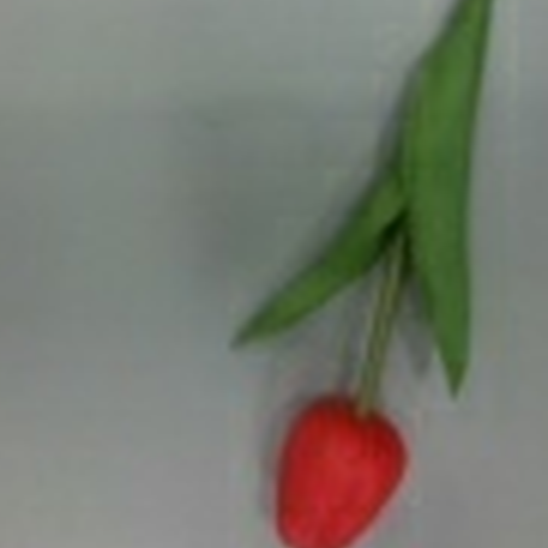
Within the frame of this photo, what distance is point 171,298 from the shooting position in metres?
0.267

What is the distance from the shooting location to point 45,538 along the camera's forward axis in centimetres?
28.9

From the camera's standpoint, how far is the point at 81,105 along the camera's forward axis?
0.252 m

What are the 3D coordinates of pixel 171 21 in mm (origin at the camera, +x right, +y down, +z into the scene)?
(-27, -67, 246)

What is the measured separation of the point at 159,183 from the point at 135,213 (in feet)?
0.037

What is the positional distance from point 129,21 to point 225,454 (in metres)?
0.129

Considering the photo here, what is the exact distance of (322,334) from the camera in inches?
10.58

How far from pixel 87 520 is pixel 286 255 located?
0.104 m

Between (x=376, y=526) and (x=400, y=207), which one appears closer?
(x=400, y=207)

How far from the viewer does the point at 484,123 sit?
250 mm

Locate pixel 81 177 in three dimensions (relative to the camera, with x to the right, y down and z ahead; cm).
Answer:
(-5.3, -2.7, 25.8)

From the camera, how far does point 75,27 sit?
0.809 feet

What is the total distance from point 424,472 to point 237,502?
5.8cm

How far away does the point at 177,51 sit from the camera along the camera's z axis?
0.812ft

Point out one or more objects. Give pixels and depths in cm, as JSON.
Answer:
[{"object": "bud", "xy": [334, 472], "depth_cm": 24.9}]

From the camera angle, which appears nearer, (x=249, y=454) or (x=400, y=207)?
(x=400, y=207)

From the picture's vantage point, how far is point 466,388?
272mm
